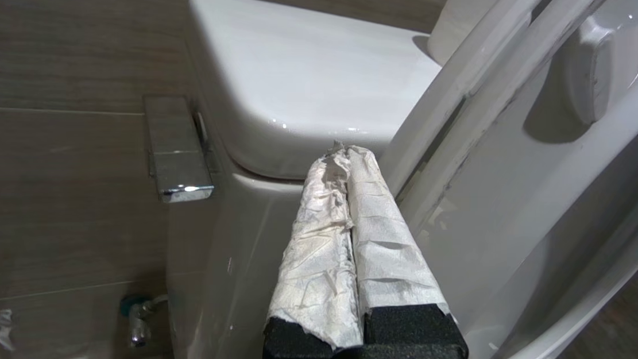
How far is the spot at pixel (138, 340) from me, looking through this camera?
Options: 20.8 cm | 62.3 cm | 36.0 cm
62.3 cm

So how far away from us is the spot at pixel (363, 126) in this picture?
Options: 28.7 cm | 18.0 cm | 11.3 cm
18.0 cm

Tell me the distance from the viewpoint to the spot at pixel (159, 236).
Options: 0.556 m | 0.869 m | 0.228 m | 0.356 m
0.556 m

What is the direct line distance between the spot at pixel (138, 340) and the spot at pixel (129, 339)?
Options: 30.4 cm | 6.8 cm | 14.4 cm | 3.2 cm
3.2 cm

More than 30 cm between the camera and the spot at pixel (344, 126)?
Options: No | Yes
No

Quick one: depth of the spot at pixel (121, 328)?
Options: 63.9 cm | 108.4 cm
63.9 cm

